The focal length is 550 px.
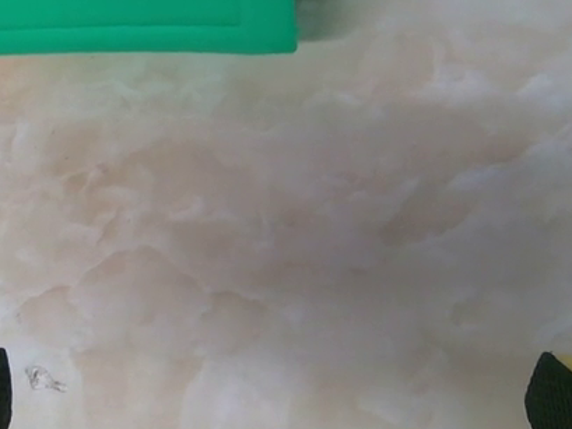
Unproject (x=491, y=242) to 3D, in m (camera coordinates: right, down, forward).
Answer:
(0.059, 0.008, 0.161)

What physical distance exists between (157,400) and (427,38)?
0.471 ft

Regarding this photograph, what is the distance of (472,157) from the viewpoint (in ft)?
0.547

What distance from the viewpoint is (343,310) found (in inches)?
6.53

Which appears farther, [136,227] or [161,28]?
[136,227]

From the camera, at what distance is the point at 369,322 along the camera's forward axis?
0.537 feet

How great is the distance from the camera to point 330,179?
0.175m

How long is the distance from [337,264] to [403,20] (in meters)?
0.084

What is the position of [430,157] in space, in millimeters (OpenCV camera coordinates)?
(44, -18, 169)

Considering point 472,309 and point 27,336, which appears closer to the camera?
point 472,309

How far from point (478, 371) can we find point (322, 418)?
0.149 ft

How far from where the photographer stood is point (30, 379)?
0.601 feet

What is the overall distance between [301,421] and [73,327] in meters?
0.081

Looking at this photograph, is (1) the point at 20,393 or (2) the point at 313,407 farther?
(1) the point at 20,393

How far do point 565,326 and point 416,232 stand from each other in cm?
4.6

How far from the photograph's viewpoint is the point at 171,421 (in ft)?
0.559

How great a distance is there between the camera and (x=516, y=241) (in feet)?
0.523

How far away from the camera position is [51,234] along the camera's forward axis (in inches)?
7.60

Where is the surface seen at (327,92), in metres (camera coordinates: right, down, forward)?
(0.014, -0.040, 0.181)

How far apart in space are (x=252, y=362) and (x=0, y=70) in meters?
0.154

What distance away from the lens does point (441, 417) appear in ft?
0.507
